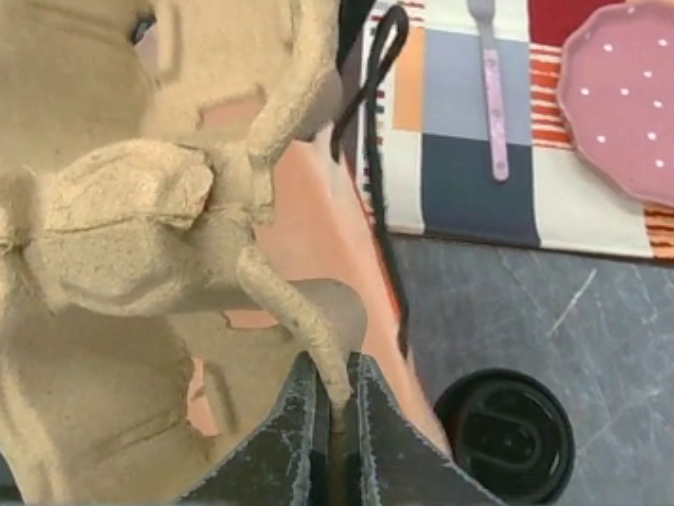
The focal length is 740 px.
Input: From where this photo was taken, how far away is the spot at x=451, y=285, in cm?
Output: 55.8 centimeters.
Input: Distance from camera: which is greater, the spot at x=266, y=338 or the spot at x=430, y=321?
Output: The spot at x=430, y=321.
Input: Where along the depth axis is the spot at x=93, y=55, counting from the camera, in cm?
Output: 17.7 centimeters.
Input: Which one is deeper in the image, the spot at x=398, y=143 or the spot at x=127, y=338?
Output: The spot at x=398, y=143.
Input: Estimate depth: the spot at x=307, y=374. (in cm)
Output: 13.1 centimeters.
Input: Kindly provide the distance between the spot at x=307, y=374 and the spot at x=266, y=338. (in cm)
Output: 3.8 centimeters.
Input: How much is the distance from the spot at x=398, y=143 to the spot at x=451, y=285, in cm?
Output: 12.1 centimeters.
